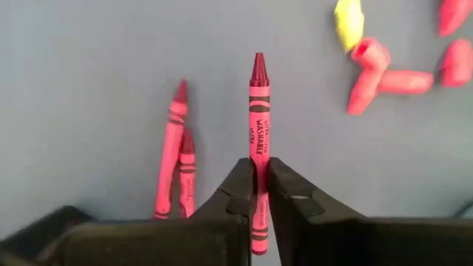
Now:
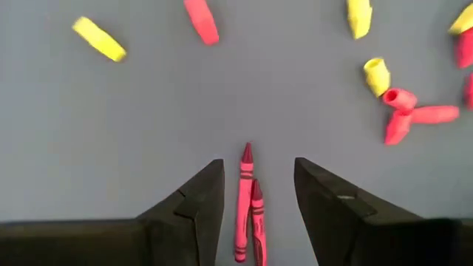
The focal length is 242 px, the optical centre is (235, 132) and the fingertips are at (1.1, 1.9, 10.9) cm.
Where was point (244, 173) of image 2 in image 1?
[174, 116]
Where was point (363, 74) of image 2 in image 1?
[333, 18]
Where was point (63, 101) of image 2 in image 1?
out of view
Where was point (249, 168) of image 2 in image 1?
[181, 111]
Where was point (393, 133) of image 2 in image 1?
[357, 99]
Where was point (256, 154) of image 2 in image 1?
[192, 95]
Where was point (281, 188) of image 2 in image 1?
[220, 145]
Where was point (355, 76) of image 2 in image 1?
[324, 21]
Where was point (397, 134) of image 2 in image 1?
[361, 101]
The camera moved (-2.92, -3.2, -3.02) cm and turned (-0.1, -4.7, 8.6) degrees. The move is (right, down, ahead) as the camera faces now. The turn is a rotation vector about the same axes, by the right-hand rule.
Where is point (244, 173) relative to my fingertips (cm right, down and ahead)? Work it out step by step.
In image 1: (174, 116)
Lens distortion: small
Corrected for the turn = (174, 116) rotated by (0.1, 4.7, -8.6) degrees = (193, 124)
Parallax in x = 193 - 244 = -51 px
Pixels from centre = 193 - 235 = -42 px
Depth = (focal length · move right - pixels from centre · move ahead) / parallax = (242 · (-2.92) - (-42) · (-3.02)) / (-51) = (-706.64 - 126.84) / (-51) = -833.48 / (-51) = 16.3 cm
Right of the camera = (x - centre x) · depth / focal length = (244 - 235) · 16.3 / 242 = 0.6 cm
Down from the camera = (y - centre y) · depth / focal length = (173 - 132) · 16.3 / 242 = 2.8 cm
Offset = (right, down, depth) - fingertips = (0.6, 2.8, 16.3) - (1.1, 1.9, 10.9) = (-0.5, 0.9, 5.4) cm
Would the fingertips close on that exact spot? no
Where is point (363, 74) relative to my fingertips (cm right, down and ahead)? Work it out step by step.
In image 1: (333, 18)
Lens distortion: small
Corrected for the turn = (333, 18) rotated by (0.1, 4.7, -8.6) degrees = (338, -2)
Parallax in y = -2 - 74 = -76 px
Pixels from centre = -2 - 132 = -134 px
Depth = (focal length · move down - pixels from centre · move ahead) / parallax = (242 · (-3.2) - (-134) · (-3.02)) / (-76) = (-774.4 - 404.68) / (-76) = -1179.08 / (-76) = 15.5 cm
Right of the camera = (x - centre x) · depth / focal length = (363 - 235) · 15.5 / 242 = 8.2 cm
Down from the camera = (y - centre y) · depth / focal length = (74 - 132) · 15.5 / 242 = -3.7 cm
Offset = (right, down, depth) - fingertips = (8.2, -3.7, 15.5) - (1.1, 1.9, 10.9) = (7.1, -5.6, 4.6) cm
Would the fingertips close on that exact spot? no
